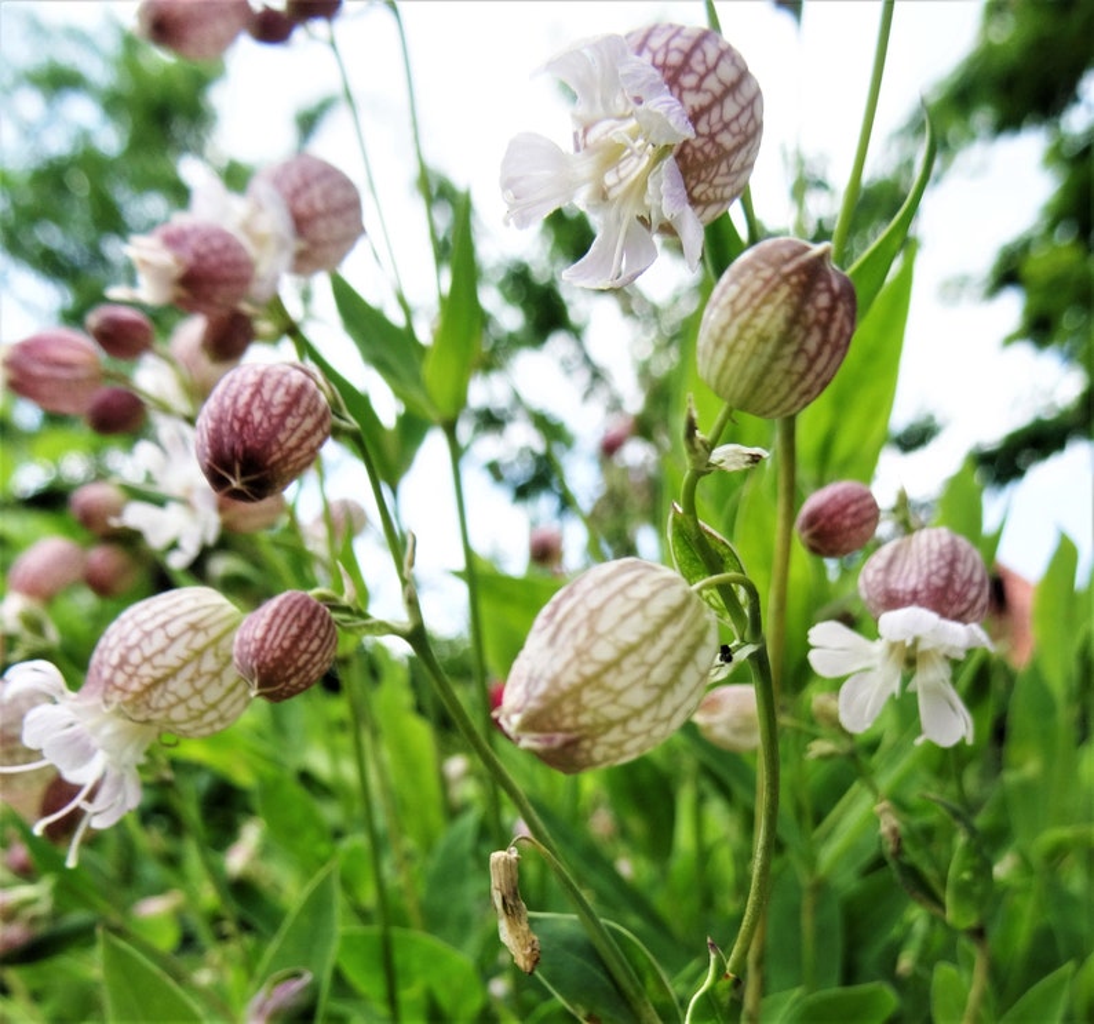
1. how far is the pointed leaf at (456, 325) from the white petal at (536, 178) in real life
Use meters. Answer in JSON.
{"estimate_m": 0.045}
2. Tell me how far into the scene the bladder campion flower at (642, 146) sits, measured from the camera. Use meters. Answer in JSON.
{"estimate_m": 0.116}
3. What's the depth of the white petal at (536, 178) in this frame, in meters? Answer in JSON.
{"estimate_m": 0.116}
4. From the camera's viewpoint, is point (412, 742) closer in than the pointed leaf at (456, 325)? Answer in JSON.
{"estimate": false}
